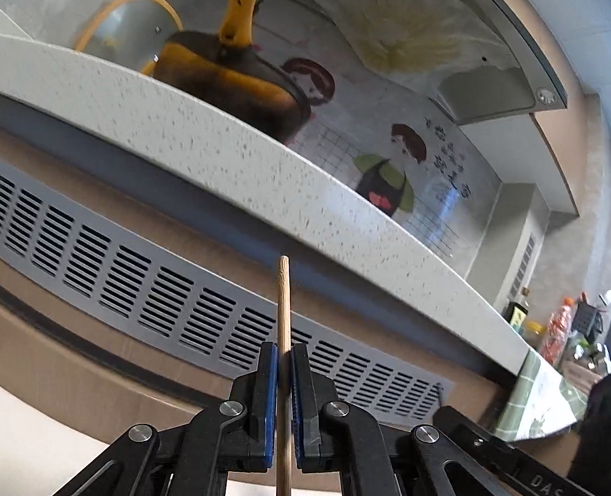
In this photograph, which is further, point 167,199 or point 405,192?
point 405,192

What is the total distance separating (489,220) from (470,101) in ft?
1.69

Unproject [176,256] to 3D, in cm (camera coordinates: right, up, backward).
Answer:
(-9.7, -0.5, -20.6)

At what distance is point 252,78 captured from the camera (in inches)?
13.79

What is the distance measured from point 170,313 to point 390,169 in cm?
84.4

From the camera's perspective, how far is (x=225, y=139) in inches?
7.24

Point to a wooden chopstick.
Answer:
(283,328)

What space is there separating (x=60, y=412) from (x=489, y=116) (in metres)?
1.26

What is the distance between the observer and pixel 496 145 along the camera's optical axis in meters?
0.91

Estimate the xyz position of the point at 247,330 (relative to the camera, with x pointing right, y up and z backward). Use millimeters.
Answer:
(-47, -68, -232)

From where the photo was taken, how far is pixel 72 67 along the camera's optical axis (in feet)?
0.44

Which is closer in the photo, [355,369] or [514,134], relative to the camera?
[355,369]

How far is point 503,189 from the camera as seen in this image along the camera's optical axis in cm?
106.6

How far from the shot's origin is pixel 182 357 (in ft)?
0.71

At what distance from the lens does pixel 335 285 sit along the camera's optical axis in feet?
0.83

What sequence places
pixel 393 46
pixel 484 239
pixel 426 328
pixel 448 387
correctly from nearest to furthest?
pixel 426 328 → pixel 448 387 → pixel 393 46 → pixel 484 239

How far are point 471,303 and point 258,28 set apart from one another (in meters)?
0.90

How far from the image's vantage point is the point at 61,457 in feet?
0.46
